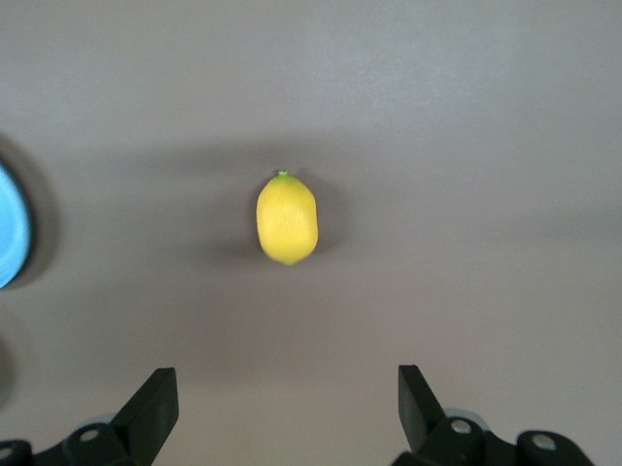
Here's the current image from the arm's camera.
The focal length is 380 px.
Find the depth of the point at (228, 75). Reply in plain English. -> It's 14.2 in away.
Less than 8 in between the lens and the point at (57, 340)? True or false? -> false
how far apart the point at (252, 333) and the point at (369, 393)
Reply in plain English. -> Roughly 6.4 in in a straight line.
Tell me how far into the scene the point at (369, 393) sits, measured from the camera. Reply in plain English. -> Somewhere near 18.1 in.
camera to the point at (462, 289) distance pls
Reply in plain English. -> I'd estimate 16.4 in.
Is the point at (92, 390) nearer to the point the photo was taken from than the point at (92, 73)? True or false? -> false
